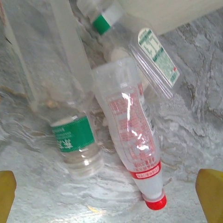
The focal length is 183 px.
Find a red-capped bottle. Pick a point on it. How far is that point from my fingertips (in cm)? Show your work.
Where the fingertips would meet: at (104, 180), depth ≈ 9.3 cm
Red-capped bottle: at (130, 135), depth ≈ 20.1 cm
Ahead = object depth − fingertip depth = 20.1 − 9.3 = 10.8 cm
Right of the fingertips ≈ 3.0 cm
Down from the fingertips ≈ -0.9 cm
Total distance = √(ahead² + right² + down²) = √(10.8² + 3.0² + (-0.9)²) = 11.2 cm
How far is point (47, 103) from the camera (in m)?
0.154
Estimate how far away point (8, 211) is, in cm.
8.8
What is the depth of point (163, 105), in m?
0.304
